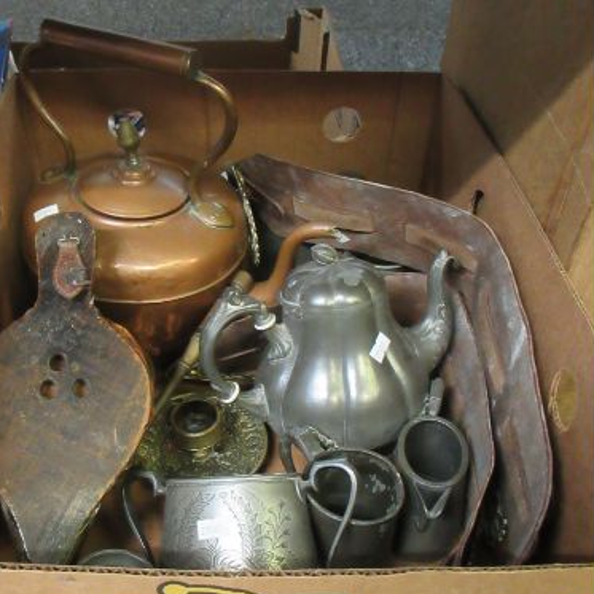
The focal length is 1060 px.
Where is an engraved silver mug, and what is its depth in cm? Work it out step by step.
Pixel: (239, 519)
Endpoints: (129, 524), (352, 511)
Apparent size = √((352 − 129)² + (524 − 511)²) = 223 px
Physical size ≈ 18.0 cm
Depth = focal length × physical size / apparent size = 1060 × 18.0 / 223 = 85.6 cm
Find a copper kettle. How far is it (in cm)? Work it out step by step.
Pixel: (145, 204)
Endpoints: (97, 32), (183, 344)
Apparent size = √((183 − 97)² + (344 − 32)²) = 324 px
Physical size ≈ 30.1 cm
Depth = focal length × physical size / apparent size = 1060 × 30.1 / 324 = 98.5 cm
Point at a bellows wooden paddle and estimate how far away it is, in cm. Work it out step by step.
Pixel: (58, 402)
Endpoints: (42, 561), (74, 214)
Apparent size = √((74 − 42)² + (561 − 214)²) = 348 px
Physical size ≈ 30.4 cm
Depth = focal length × physical size / apparent size = 1060 × 30.4 / 348 = 92.6 cm
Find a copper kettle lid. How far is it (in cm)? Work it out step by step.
Pixel: (131, 177)
Endpoints: (109, 128), (172, 212)
Apparent size = √((172 − 109)² + (212 − 128)²) = 105 px
Physical size ≈ 9.9 cm
Depth = focal length × physical size / apparent size = 1060 × 9.9 / 105 = 99.9 cm
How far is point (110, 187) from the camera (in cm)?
99.0
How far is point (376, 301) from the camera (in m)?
0.939
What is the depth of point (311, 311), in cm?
92.9
